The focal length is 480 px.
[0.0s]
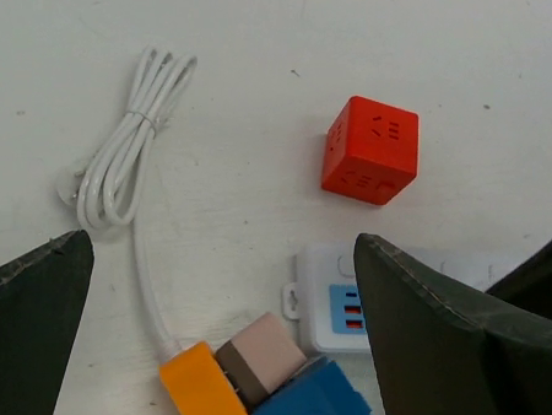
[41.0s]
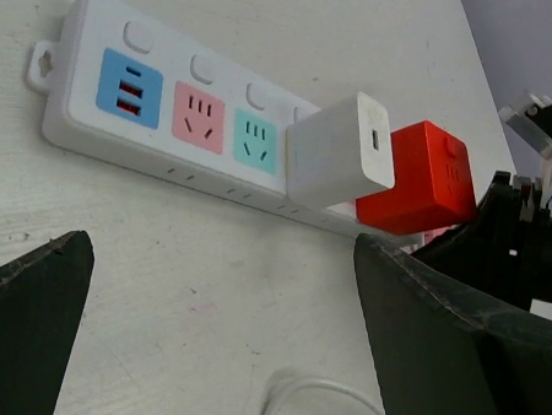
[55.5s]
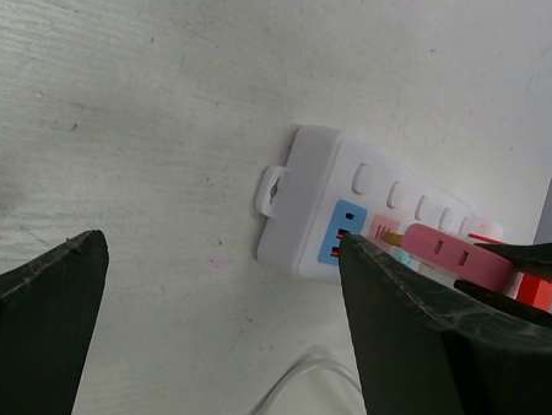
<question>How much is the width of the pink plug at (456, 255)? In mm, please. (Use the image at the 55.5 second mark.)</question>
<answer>17 mm</answer>
